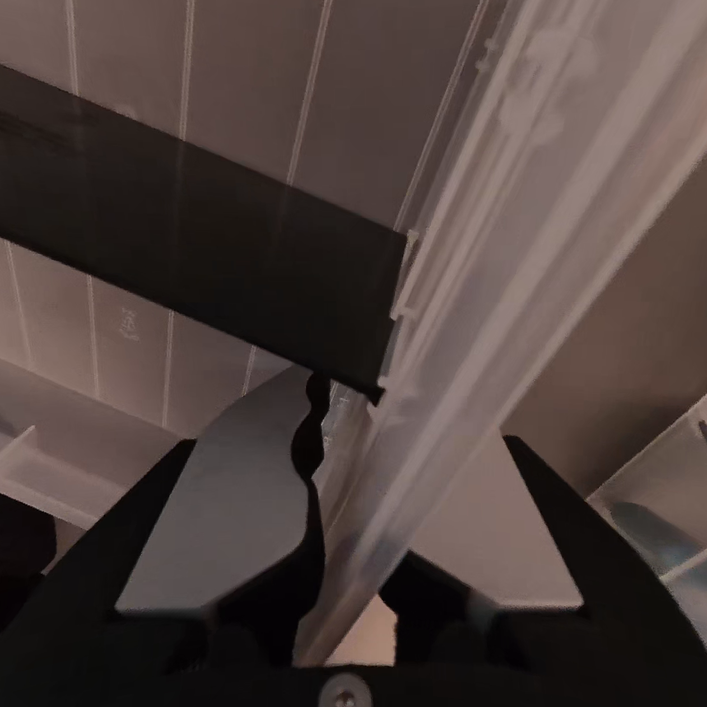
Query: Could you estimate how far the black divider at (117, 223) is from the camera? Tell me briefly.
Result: The black divider at (117, 223) sits about 3.7in away.
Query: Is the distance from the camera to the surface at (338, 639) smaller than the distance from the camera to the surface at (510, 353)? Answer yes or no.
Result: No.
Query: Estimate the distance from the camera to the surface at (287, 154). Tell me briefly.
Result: The depth is 5.3in.
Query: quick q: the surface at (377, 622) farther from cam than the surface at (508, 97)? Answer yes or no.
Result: Yes.
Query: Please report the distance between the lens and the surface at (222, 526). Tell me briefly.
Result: Maybe 2.9in.
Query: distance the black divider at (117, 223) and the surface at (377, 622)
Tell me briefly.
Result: About 10.1in.
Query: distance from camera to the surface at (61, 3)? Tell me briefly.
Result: 5.2in, roughly.
